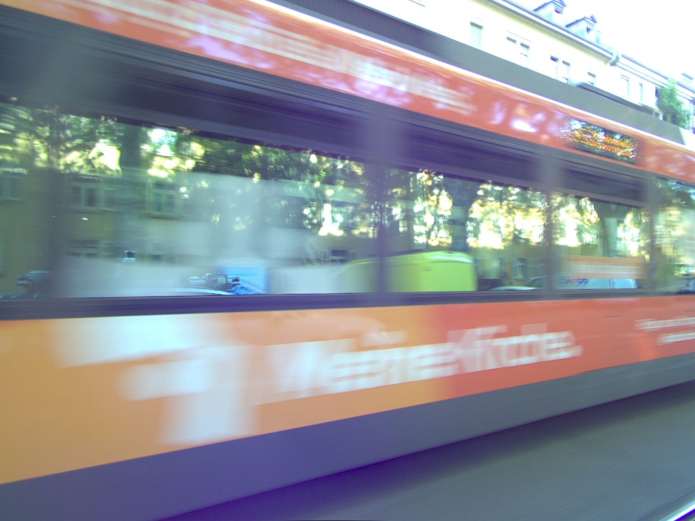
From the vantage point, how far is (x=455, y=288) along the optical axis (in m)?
3.08

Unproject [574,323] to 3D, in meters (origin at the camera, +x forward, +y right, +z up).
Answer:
(3.94, 2.06, -0.55)

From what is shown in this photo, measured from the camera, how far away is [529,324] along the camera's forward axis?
11.8 ft

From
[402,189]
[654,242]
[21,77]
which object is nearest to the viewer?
[21,77]

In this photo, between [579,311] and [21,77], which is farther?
[579,311]

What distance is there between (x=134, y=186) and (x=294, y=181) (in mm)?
858

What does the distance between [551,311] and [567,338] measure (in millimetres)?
355

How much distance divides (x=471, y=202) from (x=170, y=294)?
572 cm

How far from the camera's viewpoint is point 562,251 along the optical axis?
12.9 ft

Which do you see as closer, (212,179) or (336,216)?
(212,179)

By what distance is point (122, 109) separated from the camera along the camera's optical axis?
80.3 inches

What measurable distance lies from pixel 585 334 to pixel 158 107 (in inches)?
155

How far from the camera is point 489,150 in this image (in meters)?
3.51

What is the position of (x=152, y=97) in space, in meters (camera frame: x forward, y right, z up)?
(1.98, -0.91, 0.73)

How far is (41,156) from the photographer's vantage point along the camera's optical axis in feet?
5.96

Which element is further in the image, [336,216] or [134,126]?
[336,216]

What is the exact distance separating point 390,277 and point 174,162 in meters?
1.47

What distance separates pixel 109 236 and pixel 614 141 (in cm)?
460

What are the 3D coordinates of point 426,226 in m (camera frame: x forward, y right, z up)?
(2.94, 0.53, 0.22)

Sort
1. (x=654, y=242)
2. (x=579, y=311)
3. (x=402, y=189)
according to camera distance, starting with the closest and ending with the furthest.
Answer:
1. (x=402, y=189)
2. (x=579, y=311)
3. (x=654, y=242)

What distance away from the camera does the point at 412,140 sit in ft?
9.88

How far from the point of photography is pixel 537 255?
4.53 meters

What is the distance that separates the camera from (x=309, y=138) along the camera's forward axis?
2549 millimetres
